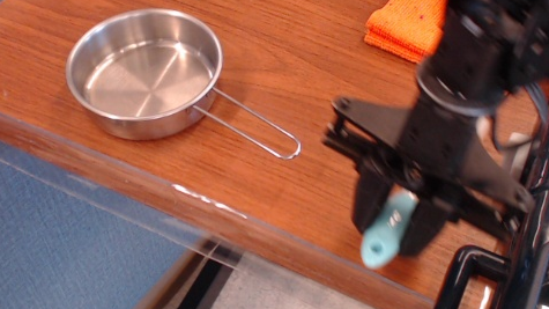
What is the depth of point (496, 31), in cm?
27.9
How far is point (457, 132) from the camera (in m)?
0.309
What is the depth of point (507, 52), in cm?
27.9
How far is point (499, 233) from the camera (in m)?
0.333
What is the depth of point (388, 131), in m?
0.339
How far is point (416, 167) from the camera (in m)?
0.327
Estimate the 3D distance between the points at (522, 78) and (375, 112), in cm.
8.4
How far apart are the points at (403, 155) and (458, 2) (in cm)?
8.1
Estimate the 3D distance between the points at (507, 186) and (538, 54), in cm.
7.9
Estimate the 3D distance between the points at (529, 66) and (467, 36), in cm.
2.7
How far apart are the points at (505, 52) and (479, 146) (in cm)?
8.0
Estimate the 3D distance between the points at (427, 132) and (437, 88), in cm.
2.8
